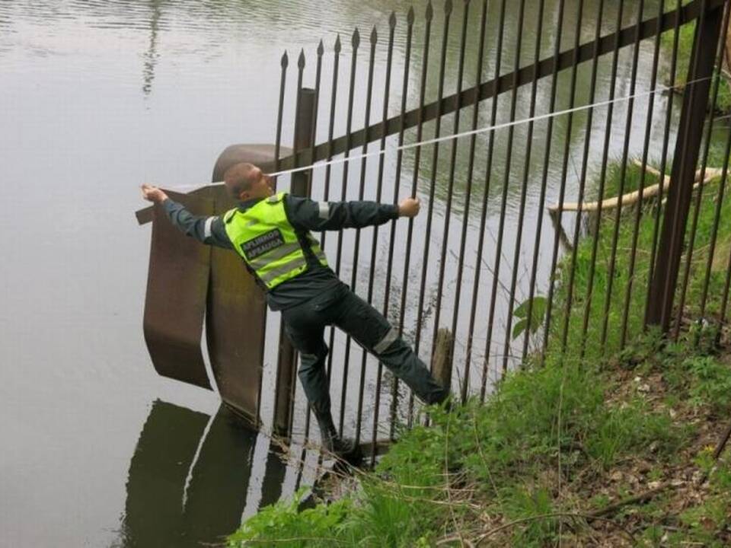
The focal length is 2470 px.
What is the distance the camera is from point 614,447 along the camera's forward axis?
1059 centimetres

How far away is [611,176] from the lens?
71.3ft

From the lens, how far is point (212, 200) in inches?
540

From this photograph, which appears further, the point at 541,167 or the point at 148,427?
the point at 541,167

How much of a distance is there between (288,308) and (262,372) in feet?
4.65

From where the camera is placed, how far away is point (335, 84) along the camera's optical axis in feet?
40.8

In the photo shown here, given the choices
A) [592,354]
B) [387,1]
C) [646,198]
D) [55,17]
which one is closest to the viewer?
[592,354]

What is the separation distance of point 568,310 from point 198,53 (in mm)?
20419

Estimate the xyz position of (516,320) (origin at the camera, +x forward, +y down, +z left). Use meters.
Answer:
(17.05, 0.32, -1.04)

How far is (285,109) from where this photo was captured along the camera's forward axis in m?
27.4

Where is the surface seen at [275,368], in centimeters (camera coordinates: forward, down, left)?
(1530, 59, 56)

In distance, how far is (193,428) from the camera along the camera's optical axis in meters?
14.6

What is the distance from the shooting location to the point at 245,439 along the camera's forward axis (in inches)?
565

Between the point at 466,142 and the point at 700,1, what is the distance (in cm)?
1506

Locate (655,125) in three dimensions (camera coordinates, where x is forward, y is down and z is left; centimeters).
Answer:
(3013, -181, -355)

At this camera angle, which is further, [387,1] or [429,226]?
[387,1]

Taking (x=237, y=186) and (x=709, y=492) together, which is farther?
(x=237, y=186)

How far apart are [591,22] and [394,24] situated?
3583cm

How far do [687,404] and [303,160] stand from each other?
288cm

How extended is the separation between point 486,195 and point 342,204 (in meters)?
0.71

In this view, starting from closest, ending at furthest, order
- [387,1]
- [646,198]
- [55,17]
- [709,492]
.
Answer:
[709,492] < [646,198] < [55,17] < [387,1]

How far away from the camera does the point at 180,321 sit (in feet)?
46.6

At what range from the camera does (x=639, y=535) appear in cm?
938
